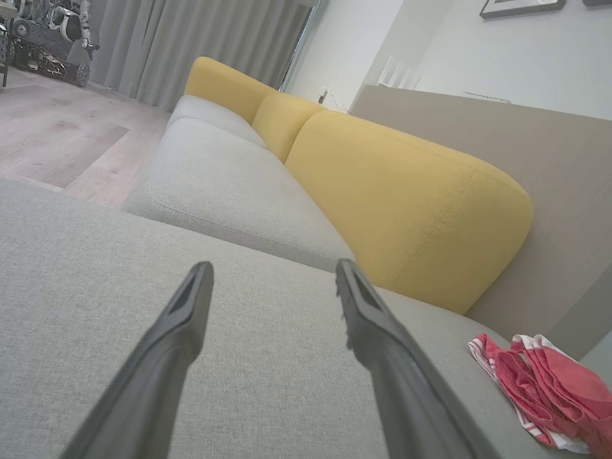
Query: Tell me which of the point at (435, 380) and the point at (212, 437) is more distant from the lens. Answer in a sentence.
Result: The point at (212, 437) lies farther out.
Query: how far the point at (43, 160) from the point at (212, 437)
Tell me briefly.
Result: Roughly 1456 mm in a straight line.
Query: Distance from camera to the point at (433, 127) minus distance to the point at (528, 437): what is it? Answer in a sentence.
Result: It's 908 mm farther away.
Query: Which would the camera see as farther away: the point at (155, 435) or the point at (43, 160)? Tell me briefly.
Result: Looks like the point at (43, 160).
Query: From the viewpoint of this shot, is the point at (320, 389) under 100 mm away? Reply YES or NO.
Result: NO
